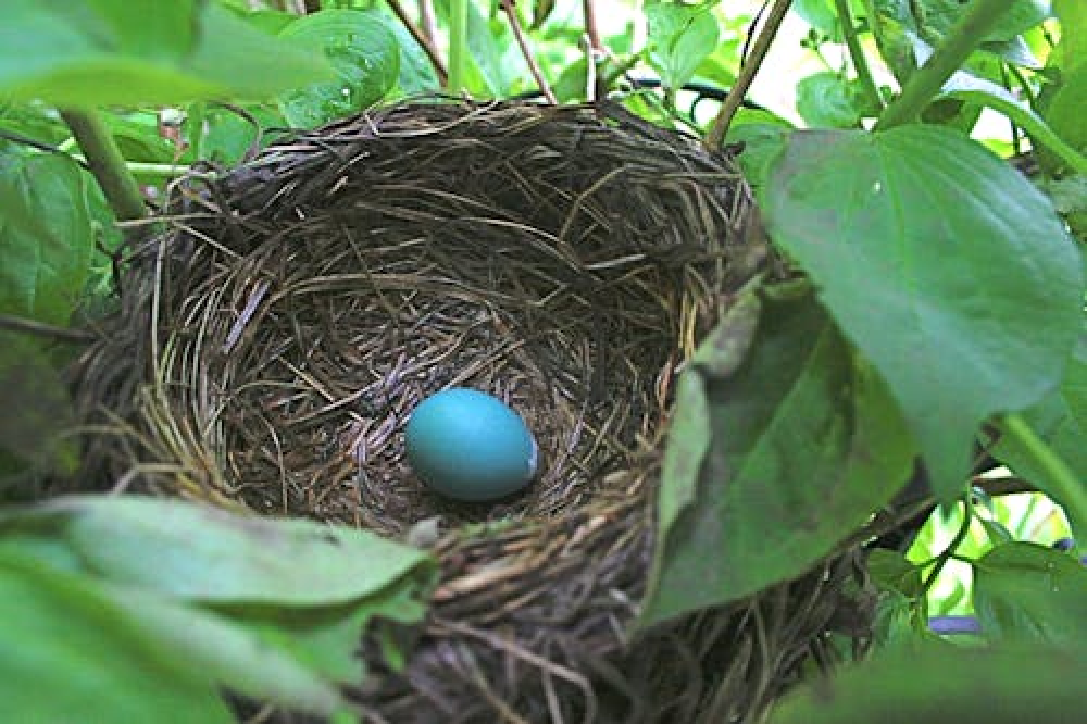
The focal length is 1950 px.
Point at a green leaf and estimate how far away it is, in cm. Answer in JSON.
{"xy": [770, 455], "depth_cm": 30.1}
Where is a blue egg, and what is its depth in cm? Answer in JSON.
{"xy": [470, 446], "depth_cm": 41.6}
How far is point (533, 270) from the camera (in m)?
0.433
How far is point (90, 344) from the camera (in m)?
0.341
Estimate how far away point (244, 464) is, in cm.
40.7
